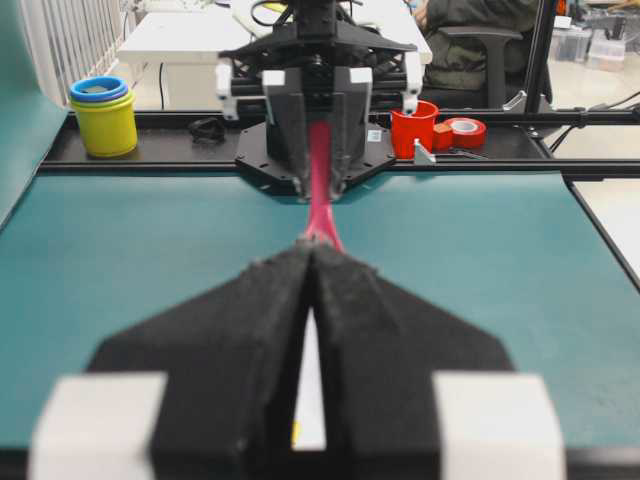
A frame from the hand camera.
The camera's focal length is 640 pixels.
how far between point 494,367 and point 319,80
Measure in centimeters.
34.9 cm
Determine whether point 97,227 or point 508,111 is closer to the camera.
Point 97,227
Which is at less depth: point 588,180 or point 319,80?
Point 319,80
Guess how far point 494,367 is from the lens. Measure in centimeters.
6.4 cm
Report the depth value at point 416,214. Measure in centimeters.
71.0 cm
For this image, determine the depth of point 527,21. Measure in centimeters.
170.6 cm
